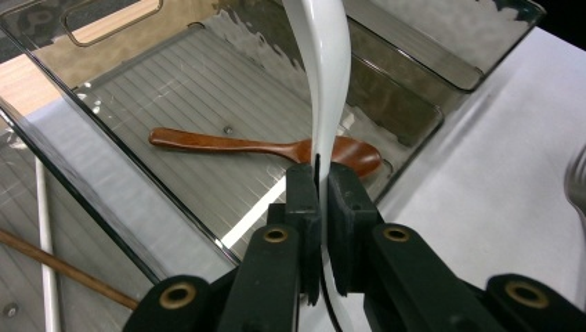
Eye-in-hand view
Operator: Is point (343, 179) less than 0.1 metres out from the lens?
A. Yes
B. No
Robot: A
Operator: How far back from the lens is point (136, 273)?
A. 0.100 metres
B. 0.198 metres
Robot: B
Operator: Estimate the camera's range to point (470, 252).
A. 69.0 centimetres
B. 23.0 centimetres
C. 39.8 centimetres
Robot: B
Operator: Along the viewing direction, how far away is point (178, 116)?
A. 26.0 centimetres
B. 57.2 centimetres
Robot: A
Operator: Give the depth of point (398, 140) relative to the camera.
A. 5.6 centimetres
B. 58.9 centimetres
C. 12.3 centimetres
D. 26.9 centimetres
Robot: D
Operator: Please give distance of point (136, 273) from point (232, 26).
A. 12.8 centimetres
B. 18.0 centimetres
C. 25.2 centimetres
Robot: C
